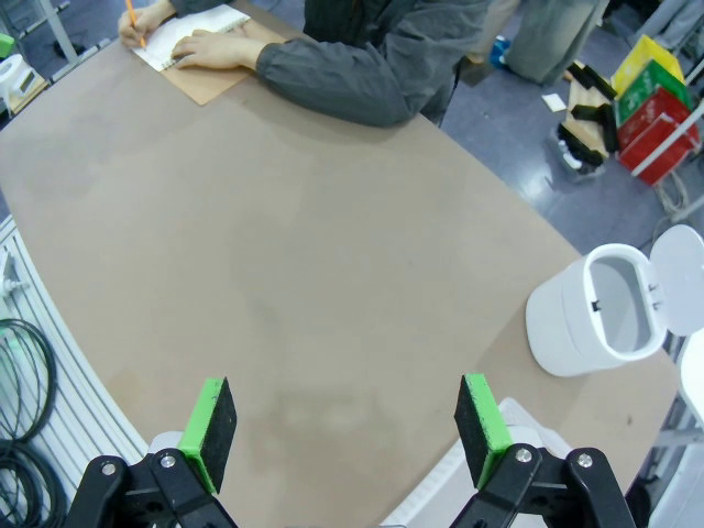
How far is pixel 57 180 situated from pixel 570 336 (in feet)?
2.439

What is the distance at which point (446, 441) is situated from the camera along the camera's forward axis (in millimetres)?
430

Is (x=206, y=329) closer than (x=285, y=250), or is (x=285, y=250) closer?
(x=206, y=329)

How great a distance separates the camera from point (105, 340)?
1.411ft

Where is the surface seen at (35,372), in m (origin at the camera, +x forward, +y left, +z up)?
(0.518, 0.544, -0.170)

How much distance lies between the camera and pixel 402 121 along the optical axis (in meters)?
0.568

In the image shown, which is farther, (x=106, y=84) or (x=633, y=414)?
(x=106, y=84)

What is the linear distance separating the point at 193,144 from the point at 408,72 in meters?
0.324

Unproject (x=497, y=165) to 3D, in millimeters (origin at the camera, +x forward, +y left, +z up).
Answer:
(1659, -647, 480)

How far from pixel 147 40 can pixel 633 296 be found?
0.912 meters

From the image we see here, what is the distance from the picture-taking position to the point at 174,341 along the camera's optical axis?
0.440 m

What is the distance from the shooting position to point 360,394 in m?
0.441

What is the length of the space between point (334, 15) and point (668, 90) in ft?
6.042

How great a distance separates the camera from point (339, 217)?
20.22 inches

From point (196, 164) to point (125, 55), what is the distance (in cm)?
34.4

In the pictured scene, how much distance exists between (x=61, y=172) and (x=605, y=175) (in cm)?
216.7

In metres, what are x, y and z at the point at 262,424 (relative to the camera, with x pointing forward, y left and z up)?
(0.419, 0.101, -0.169)

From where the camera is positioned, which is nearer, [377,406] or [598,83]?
[377,406]

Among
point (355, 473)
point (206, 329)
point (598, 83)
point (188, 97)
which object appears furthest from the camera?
point (598, 83)

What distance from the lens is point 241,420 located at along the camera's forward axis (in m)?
0.418

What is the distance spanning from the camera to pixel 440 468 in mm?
389

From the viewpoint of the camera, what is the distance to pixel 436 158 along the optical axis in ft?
1.842

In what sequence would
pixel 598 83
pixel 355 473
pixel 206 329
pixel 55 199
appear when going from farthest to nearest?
pixel 598 83, pixel 55 199, pixel 206 329, pixel 355 473
